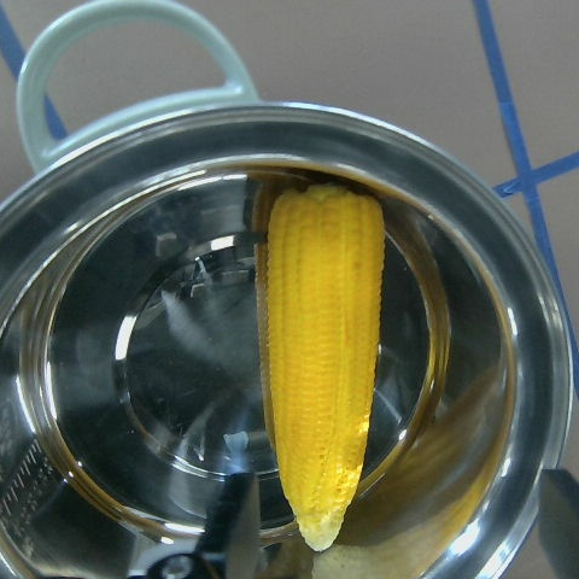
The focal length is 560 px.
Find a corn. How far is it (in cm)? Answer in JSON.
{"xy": [326, 229], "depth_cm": 22.1}
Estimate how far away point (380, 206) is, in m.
0.236
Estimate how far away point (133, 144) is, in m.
0.161
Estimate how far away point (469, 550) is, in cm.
24.3
